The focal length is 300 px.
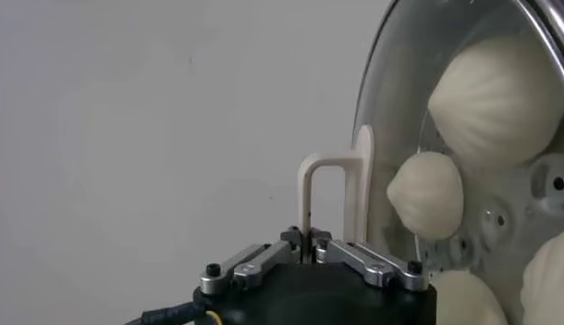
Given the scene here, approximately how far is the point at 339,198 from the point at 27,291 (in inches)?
24.16

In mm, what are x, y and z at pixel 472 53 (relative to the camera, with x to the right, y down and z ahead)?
(122, -70, 190)

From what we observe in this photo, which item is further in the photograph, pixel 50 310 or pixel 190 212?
pixel 50 310

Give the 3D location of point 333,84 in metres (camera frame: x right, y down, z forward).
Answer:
(0.085, -0.129, 0.503)

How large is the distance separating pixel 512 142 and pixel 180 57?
480 millimetres

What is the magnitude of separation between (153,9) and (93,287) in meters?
0.52

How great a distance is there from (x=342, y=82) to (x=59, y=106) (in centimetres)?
48.3

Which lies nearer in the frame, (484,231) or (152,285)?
(484,231)

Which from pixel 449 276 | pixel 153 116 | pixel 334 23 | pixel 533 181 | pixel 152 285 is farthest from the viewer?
pixel 152 285

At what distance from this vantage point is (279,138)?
52.1 centimetres

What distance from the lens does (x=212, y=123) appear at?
0.52 metres

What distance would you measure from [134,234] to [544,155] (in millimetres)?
591

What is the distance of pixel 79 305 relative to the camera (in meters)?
0.59

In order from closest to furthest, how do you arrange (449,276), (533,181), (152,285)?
(533,181) < (449,276) < (152,285)

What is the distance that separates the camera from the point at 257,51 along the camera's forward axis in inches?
19.66

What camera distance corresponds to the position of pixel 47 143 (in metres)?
0.53

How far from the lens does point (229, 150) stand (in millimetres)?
528

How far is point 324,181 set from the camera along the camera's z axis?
0.53m

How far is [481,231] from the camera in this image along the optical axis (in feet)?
0.73

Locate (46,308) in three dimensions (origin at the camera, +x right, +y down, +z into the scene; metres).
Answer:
(-0.453, 0.281, 0.588)

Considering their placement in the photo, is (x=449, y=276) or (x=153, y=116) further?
(x=153, y=116)

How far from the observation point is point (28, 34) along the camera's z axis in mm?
502

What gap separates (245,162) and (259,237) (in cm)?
13.9
